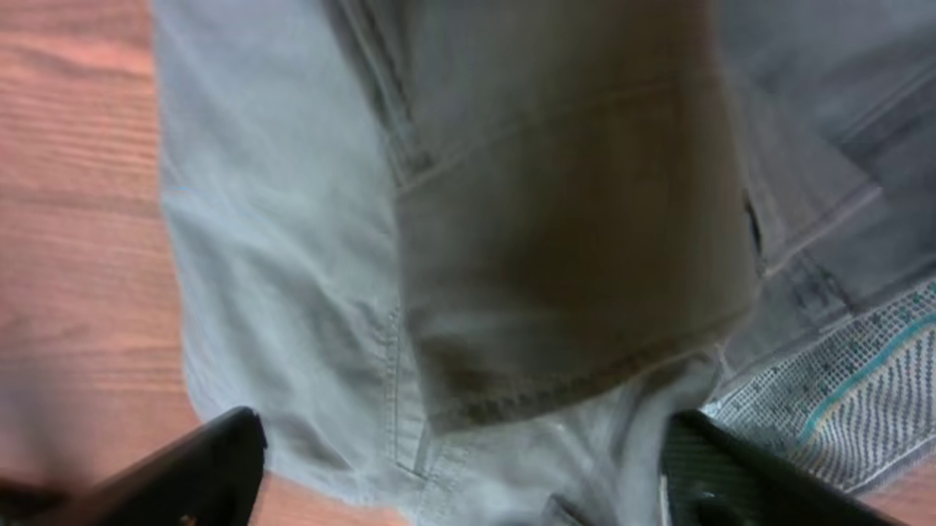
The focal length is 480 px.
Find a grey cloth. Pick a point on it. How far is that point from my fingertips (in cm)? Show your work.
Where the fingertips would meet: pixel (462, 435), depth ≈ 9.5 cm
Grey cloth: pixel (459, 168), depth ≈ 17.3 cm
Ahead = object depth − fingertip depth = 17.3 − 9.5 = 7.8 cm
Right of the fingertips ≈ -0.1 cm
Down from the fingertips ≈ -6.8 cm
Total distance = √(ahead² + right² + down²) = √(7.8² + (-0.1)² + (-6.8)²) = 10.3 cm
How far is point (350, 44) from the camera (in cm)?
16.7
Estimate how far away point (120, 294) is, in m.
0.27
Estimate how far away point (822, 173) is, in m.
0.16
